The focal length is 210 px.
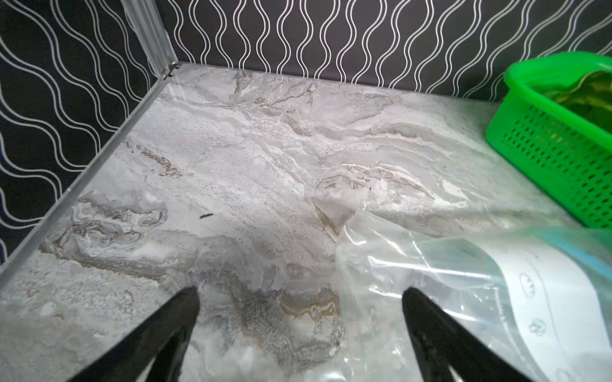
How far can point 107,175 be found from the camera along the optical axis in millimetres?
271

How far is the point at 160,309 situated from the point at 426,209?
290 millimetres

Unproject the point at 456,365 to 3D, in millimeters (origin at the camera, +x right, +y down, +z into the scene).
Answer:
(48, 53, 65)

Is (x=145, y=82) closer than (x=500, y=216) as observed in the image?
No

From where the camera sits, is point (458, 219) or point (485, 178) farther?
point (485, 178)

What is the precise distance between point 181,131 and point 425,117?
415mm

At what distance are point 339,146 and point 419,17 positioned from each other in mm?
258

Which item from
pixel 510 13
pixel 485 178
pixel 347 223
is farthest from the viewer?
pixel 510 13

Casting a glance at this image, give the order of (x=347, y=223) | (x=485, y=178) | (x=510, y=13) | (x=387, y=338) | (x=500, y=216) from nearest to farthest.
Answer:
(x=387, y=338) < (x=347, y=223) < (x=500, y=216) < (x=485, y=178) < (x=510, y=13)

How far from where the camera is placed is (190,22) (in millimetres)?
411

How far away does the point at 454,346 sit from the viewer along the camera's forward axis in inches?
2.61

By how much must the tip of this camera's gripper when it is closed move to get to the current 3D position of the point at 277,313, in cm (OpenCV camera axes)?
(-2.3, 6.4, 10.1)

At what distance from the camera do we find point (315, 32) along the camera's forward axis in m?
0.408

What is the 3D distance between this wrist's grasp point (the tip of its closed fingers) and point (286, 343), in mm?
121

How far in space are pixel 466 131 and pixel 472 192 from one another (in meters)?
0.137

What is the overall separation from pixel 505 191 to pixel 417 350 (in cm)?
33.2

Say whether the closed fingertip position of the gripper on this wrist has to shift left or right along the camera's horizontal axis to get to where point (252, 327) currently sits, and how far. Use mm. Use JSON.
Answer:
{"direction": "left", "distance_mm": 43}

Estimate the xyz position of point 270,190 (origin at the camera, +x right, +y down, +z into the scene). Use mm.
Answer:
(-40, 11, 272)

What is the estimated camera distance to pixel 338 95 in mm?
408

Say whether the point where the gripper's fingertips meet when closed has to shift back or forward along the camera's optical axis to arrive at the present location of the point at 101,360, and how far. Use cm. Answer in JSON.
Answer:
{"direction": "back", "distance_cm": 3.3}

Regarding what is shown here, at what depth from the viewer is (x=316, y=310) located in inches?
7.87

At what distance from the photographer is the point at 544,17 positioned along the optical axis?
342mm

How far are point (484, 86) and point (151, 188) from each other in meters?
0.607

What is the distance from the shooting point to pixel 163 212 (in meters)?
0.245

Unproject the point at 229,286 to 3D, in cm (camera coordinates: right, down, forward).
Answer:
(-6.9, 9.5, 20.6)

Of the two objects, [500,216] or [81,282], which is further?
[500,216]

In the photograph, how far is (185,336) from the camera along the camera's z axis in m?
0.090
